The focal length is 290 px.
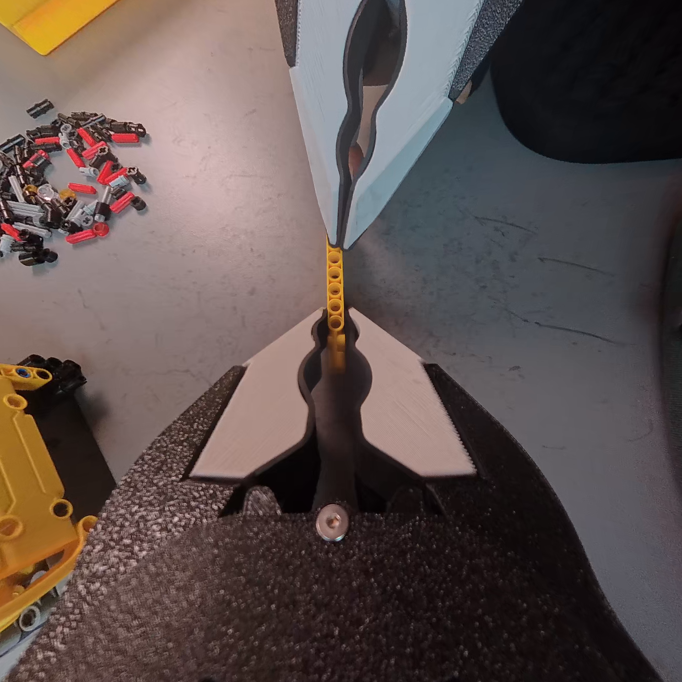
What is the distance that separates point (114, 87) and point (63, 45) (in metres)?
0.064

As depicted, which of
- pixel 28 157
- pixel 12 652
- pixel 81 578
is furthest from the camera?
pixel 28 157

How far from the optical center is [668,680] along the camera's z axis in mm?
112

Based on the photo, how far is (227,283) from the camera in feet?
0.536

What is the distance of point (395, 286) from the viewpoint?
15.7cm

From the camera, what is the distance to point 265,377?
91 mm

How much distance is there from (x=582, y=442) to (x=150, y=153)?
0.297 metres

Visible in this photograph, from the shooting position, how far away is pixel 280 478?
6.7 centimetres

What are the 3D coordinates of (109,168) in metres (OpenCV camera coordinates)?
(-0.147, -0.109, 0.181)

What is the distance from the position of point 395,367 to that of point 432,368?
0.012 metres

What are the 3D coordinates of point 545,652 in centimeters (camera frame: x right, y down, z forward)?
(2.8, 4.2, 3.9)

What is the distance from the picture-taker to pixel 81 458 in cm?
13.3

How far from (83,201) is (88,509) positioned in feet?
0.590

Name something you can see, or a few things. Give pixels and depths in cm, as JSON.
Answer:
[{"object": "yellow model", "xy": [29, 491], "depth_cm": 10.0}, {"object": "grey table", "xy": [206, 295], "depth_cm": 16.2}]

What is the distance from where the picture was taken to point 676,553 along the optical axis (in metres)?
0.121

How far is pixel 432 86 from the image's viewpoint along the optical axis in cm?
9.8

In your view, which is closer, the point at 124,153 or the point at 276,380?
the point at 276,380
